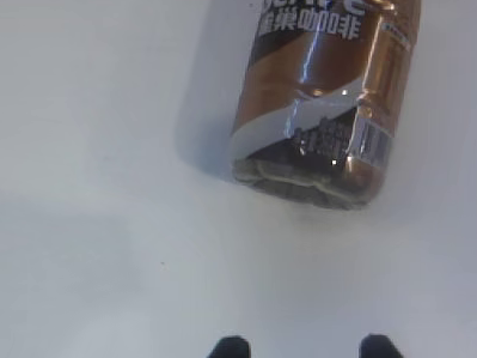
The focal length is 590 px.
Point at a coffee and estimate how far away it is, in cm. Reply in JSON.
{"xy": [323, 76], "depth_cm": 18.9}
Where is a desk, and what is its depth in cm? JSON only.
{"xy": [55, 196], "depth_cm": 23.5}
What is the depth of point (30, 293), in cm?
23.3
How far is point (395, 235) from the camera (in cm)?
25.3
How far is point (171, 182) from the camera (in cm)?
24.1
